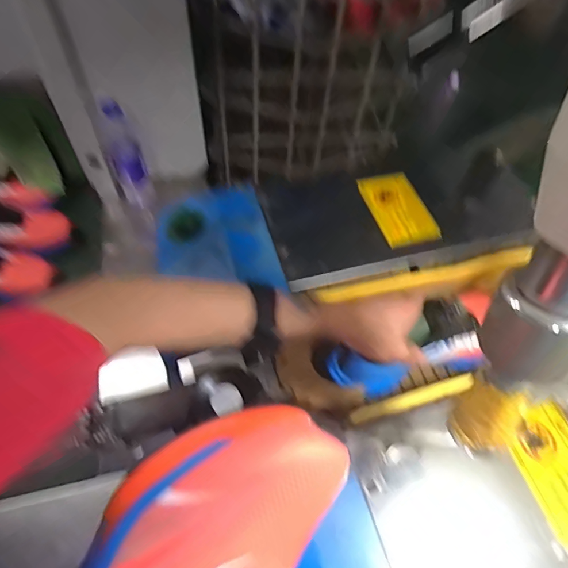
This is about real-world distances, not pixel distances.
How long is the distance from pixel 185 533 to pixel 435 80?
132.7cm

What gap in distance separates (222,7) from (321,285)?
32.95 inches

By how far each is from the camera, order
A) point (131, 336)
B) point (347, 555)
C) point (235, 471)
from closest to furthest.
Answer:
1. point (235, 471)
2. point (131, 336)
3. point (347, 555)

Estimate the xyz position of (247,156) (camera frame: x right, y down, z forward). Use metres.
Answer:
(-0.118, -0.413, 1.300)

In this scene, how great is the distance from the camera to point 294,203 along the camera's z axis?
5.111ft

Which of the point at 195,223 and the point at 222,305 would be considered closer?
the point at 222,305

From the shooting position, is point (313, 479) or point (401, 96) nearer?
point (313, 479)

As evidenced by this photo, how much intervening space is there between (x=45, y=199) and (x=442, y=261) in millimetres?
778

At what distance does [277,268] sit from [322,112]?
34.16 inches

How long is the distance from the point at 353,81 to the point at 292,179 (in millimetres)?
407

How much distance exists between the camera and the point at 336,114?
1.245m

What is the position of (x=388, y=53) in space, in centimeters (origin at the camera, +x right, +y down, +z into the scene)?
(28.6, -62.8, 109.9)

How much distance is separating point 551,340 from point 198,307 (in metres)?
0.240

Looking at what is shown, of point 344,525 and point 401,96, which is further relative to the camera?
point 401,96

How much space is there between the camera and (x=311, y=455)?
21.6 cm

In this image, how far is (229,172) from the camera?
52.16 inches

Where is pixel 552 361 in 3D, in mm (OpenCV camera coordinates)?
(157, 46, 236)

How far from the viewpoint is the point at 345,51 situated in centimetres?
108.1

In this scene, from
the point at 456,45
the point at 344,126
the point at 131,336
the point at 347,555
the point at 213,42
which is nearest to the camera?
the point at 131,336

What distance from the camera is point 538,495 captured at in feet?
1.299

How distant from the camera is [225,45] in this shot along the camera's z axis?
41.25 inches

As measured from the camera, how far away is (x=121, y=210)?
89.9cm

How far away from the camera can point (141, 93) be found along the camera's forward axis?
73.7cm
